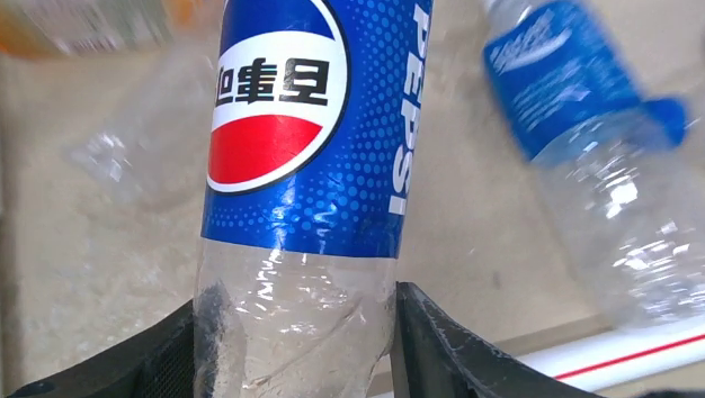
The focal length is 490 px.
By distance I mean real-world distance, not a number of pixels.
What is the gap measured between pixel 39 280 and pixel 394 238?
23.9cm

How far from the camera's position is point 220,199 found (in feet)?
0.381

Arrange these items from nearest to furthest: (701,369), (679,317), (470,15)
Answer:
(679,317)
(701,369)
(470,15)

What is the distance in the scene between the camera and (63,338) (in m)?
0.258

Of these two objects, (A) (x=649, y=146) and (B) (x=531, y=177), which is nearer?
(A) (x=649, y=146)

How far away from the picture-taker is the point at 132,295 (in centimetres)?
26.6

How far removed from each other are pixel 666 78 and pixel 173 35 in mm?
313

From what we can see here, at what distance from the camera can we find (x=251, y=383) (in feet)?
0.348

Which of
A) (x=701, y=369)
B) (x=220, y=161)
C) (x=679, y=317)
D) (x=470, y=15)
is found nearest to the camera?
(x=220, y=161)

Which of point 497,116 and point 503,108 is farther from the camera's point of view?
point 497,116

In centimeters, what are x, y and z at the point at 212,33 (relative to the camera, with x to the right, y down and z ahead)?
(-9.1, -10.8, 31.5)

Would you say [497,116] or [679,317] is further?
[497,116]

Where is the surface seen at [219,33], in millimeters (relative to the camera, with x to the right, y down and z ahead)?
(-87, -108, 315)

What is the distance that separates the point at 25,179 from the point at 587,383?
330 mm

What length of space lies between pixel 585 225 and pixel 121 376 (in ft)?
0.802

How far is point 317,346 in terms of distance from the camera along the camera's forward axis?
0.109 metres

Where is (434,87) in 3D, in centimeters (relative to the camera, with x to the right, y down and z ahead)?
(5.1, -7.0, 30.7)

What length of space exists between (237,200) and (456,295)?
187 millimetres

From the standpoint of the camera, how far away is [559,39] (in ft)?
0.821

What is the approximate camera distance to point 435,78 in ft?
1.014

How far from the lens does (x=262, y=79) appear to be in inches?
4.38

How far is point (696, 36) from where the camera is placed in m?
0.322

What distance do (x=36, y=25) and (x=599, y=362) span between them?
0.349 metres
